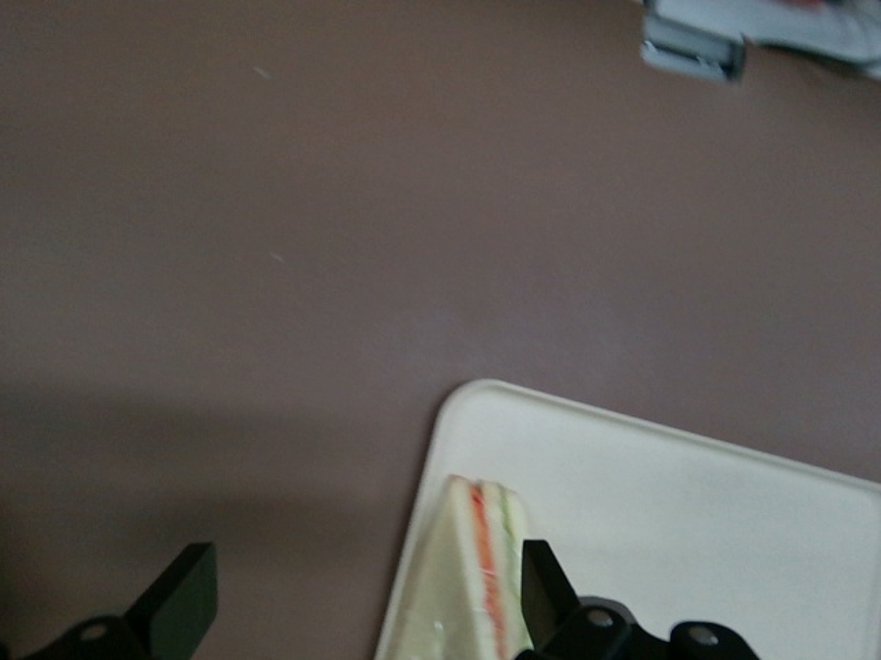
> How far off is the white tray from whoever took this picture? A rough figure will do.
374 millimeters
